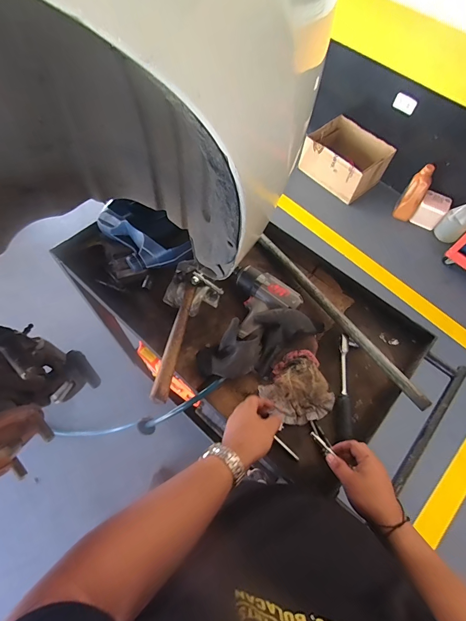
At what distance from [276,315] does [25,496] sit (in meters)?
1.28

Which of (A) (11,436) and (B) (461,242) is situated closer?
(A) (11,436)

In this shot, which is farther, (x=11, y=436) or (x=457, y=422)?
(x=457, y=422)

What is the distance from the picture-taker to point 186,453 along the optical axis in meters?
1.39

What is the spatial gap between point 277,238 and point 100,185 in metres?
0.46

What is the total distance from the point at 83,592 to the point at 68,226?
181.2 cm

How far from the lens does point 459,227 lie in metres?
1.83

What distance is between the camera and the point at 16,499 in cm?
125.5

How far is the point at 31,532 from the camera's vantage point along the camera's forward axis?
4.047 ft

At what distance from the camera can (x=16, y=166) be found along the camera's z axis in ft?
1.45

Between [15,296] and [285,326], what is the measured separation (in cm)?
160.6

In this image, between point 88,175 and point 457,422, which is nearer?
point 88,175

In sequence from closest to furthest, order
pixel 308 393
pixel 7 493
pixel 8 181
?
pixel 8 181
pixel 308 393
pixel 7 493

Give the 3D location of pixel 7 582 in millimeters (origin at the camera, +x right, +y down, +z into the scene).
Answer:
(-806, 972, 1160)

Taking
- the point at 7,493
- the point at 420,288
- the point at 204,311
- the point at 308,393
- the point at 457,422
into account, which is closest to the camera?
the point at 308,393

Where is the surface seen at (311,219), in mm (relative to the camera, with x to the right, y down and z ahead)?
(455, -525, 1884)

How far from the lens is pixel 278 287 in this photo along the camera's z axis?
73.0 cm

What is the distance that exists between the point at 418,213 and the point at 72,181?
1968 mm

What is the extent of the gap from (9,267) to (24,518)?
1.18 metres

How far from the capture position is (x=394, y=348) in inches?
29.83

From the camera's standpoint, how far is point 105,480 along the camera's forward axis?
53.13 inches

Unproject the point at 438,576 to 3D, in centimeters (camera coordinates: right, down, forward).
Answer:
(25.5, 33.1, 40.4)

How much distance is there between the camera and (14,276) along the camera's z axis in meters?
1.71
